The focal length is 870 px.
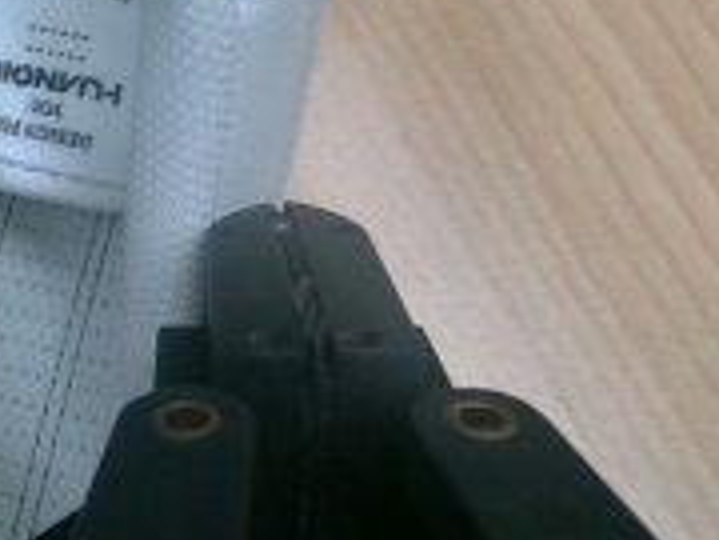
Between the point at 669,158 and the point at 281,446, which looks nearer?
the point at 281,446

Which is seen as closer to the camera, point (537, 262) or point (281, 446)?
point (281, 446)

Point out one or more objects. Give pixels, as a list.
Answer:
- heel collar [189, 50]

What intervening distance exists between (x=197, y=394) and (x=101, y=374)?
0.333 ft

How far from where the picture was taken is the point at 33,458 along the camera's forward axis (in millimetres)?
164

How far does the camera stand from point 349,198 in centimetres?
18.6

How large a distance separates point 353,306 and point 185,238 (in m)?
0.04

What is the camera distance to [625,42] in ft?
0.68

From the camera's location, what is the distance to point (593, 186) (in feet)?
0.65

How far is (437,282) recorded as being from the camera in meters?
0.19

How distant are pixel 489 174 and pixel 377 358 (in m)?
0.12

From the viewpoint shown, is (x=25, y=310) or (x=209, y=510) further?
(x=25, y=310)

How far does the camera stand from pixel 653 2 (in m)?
0.21

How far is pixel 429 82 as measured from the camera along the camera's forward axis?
19.5 centimetres

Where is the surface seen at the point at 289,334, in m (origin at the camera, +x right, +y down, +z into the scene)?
(-0.007, 0.006, 0.084)

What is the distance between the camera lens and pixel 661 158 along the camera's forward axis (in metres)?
0.20

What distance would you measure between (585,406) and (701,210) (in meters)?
0.05

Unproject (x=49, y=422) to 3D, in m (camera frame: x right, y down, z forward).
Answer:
(-0.061, 0.030, 0.166)
